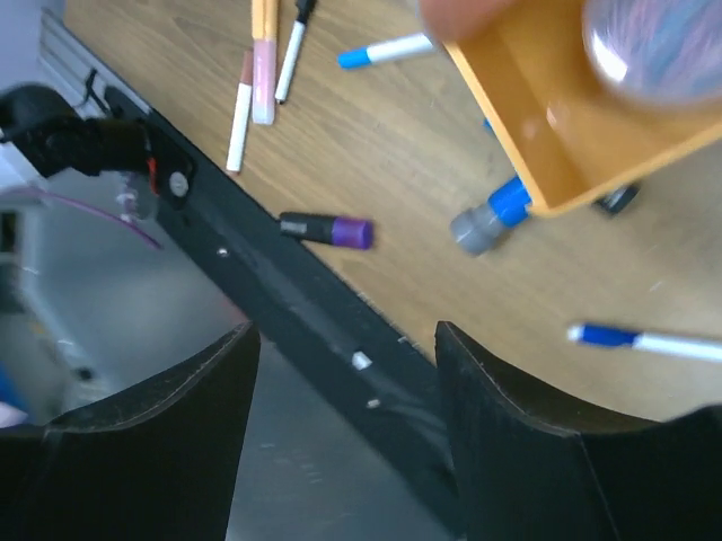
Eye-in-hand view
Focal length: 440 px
Comparing how far the spot at (600, 241) and the spot at (159, 521) are from the camera, the farther is the spot at (600, 241).
The Euclidean distance from the spot at (316, 355) to the spot at (465, 400) measures 364mm.
The picture puts the spot at (465, 400) at a depth of 106mm.
